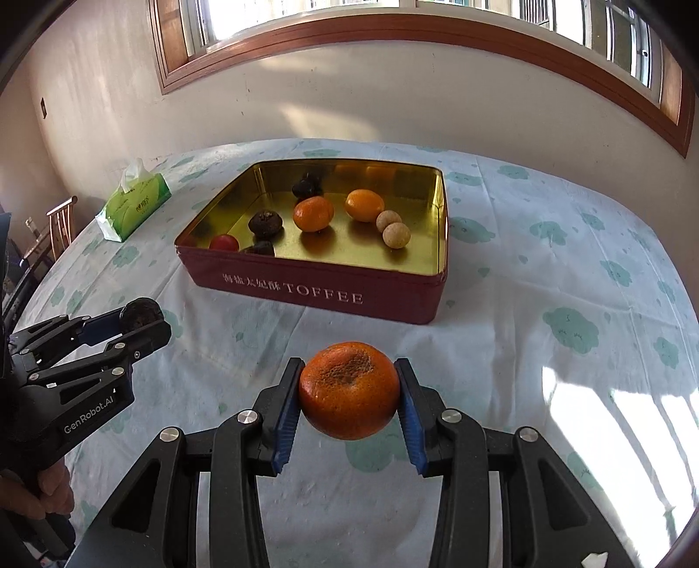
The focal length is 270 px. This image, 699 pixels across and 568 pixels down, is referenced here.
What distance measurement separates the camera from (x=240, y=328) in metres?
0.21

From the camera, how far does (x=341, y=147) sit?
0.44 meters

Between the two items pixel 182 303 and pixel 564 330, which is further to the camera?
pixel 182 303

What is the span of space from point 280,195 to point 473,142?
43.9 cm

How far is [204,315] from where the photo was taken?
0.710 ft

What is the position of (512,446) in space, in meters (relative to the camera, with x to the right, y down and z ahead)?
(0.049, 0.045, 0.060)

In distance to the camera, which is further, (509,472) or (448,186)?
(448,186)

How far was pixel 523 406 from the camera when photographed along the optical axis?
0.477ft

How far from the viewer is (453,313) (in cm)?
20.0

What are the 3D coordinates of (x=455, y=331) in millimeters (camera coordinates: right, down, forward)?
(81, 26, 189)

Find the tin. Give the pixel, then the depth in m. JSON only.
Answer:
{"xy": [314, 295], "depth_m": 0.201}

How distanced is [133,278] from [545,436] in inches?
17.49

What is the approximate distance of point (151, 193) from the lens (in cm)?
34.9

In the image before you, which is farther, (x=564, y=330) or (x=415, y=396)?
(x=564, y=330)

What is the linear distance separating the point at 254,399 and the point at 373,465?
0.296ft

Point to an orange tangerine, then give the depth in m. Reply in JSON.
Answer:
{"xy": [349, 389], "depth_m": 0.089}

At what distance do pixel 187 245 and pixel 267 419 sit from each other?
220 millimetres

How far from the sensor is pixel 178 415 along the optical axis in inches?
6.21

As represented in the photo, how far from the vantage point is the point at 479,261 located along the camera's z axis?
0.23 metres
